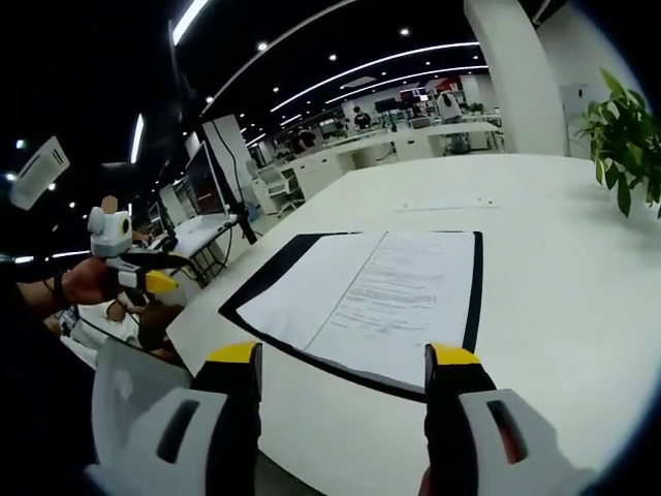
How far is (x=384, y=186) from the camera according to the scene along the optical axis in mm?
757

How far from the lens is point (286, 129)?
5.12 m

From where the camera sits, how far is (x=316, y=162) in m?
2.68

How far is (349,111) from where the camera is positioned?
4.95 meters

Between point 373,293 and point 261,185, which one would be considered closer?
point 373,293

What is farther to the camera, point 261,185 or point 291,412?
point 261,185

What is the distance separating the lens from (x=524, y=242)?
282 mm

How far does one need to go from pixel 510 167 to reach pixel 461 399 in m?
0.86

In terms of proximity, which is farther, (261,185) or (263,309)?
(261,185)

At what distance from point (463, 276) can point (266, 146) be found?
5.94m

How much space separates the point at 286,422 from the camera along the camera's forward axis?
0.19 m

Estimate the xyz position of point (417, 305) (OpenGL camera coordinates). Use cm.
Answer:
(10.3, -6.8, -26.5)

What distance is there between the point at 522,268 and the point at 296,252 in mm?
486

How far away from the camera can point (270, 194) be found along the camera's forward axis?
329.4 centimetres

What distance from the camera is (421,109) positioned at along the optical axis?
358.6cm

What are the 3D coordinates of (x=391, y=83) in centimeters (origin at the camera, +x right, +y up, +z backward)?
(154.0, 488.3, -475.5)

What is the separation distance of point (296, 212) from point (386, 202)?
15.00 inches

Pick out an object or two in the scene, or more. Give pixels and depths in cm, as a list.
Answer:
- folder [311,242]: 56.3 cm
